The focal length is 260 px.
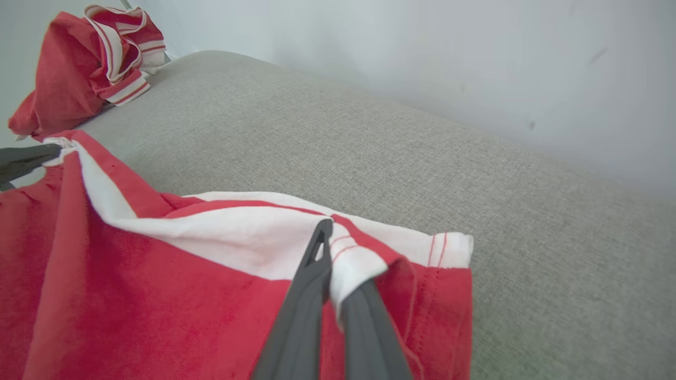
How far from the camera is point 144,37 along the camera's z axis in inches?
13.12

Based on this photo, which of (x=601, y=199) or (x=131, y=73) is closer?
(x=601, y=199)

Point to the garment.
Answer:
[132,295]

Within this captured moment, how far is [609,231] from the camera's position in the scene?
14.0cm

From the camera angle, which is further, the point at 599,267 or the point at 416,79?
the point at 416,79

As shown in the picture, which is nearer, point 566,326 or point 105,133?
point 566,326

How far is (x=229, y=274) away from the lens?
143 mm

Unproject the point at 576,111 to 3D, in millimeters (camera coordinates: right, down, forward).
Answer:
(228, -74, 239)

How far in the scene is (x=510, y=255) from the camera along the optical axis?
13.9 centimetres

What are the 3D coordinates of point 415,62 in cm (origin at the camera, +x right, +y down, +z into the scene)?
(10.3, -16.4, 33.5)

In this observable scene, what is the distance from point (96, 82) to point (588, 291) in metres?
0.51

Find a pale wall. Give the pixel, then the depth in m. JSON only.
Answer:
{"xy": [422, 63], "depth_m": 0.330}

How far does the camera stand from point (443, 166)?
185 millimetres

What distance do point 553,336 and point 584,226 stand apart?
0.07 meters

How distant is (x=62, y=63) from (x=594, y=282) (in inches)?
20.70

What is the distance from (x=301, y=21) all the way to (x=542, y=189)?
1.476 ft

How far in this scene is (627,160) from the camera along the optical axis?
233 mm

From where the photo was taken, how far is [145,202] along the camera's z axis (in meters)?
0.16

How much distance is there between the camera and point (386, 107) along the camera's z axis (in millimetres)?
239
